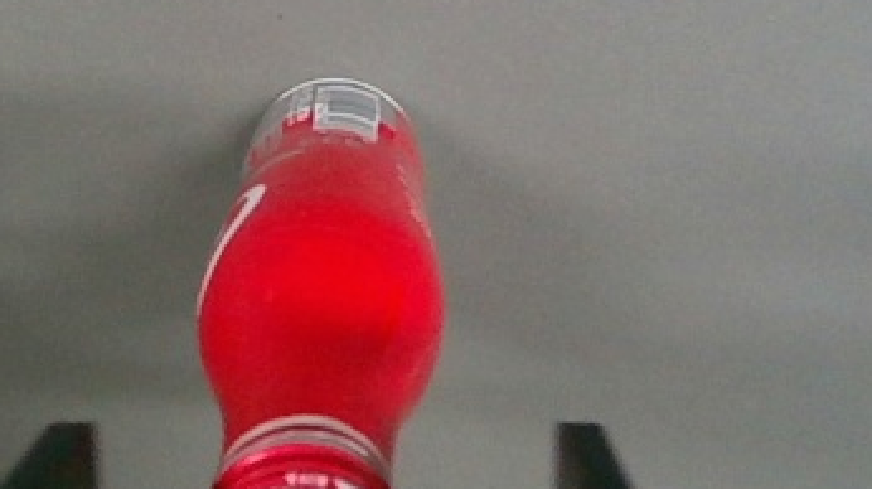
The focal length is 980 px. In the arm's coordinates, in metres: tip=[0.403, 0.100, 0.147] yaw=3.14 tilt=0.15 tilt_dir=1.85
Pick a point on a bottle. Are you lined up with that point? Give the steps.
Bottle: pixel (321, 288)
Spot straight below the gripper: (313, 458)
Offset right in the picture ≈ 0.002 m
Offset up in the picture ≈ 0.019 m
Picture right, in the arm's axes = (cos(yaw), sin(yaw)) = (cos(3.14), sin(3.14)) = (-1.000, 0.002)
Picture up, in the arm's axes = (-sin(yaw), cos(yaw)) = (-0.002, -1.000)
Move = offset right × picture right + offset up × picture up = 0.002 × (-1.000, 0.002) + 0.019 × (-0.002, -1.000) = (-0.002, -0.019) m
New position = tip + move = (0.403, 0.100) + (-0.002, -0.019) = (0.401, 0.081) m
Length of the move = √((-0.002)² + (-0.019)²) = 0.019 m
Lined up (within 0.02 m)? 0.019 < 0.02, so yes
